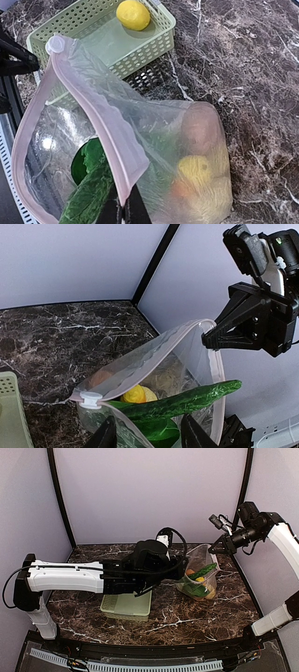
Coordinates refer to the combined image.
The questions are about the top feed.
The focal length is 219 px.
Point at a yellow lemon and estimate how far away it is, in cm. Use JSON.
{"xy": [134, 14], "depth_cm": 45.7}
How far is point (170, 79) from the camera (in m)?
0.431
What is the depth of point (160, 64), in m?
0.450
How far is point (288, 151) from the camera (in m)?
0.306
